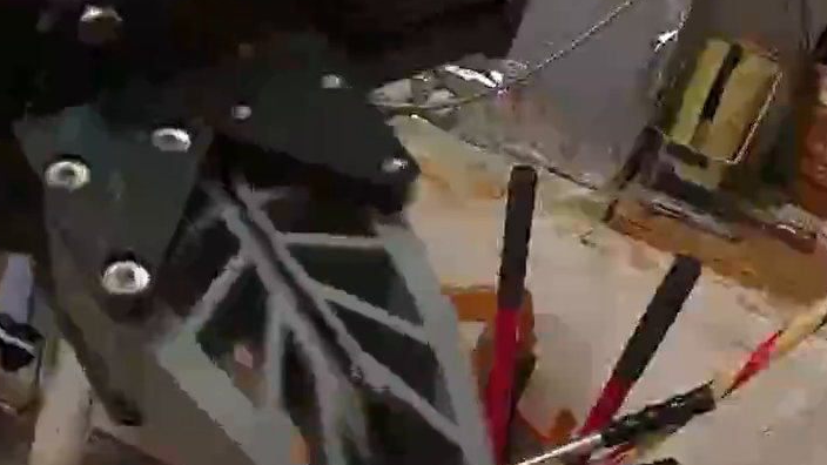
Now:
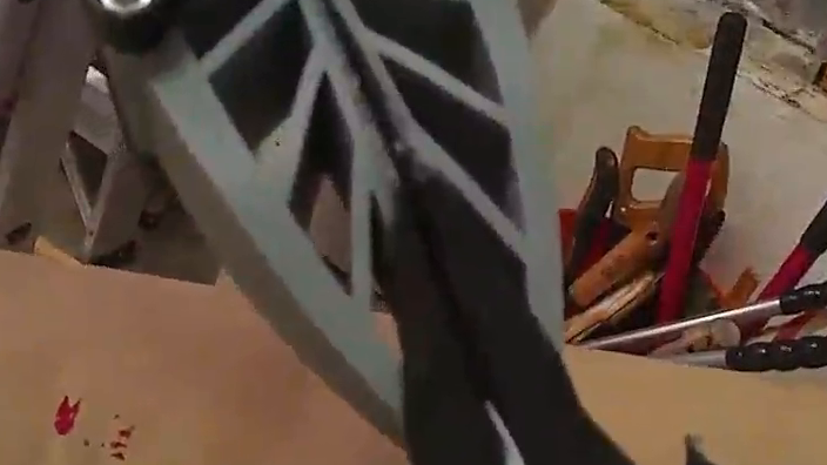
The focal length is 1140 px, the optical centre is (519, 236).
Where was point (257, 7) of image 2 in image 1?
[222, 273]
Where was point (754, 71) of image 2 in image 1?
[548, 216]
